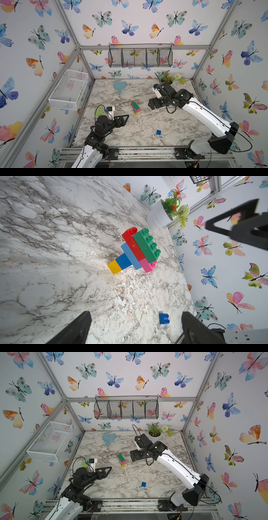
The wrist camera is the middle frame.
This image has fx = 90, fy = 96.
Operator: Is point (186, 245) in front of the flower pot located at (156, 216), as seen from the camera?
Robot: No.
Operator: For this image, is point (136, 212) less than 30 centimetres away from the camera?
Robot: No.
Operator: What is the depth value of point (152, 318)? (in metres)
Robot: 0.315 metres.
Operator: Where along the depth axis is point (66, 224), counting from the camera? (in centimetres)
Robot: 21.9 centimetres.
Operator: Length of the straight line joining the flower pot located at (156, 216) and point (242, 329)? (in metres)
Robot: 0.784 metres.
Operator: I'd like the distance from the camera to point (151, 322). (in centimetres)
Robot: 30.8 centimetres.
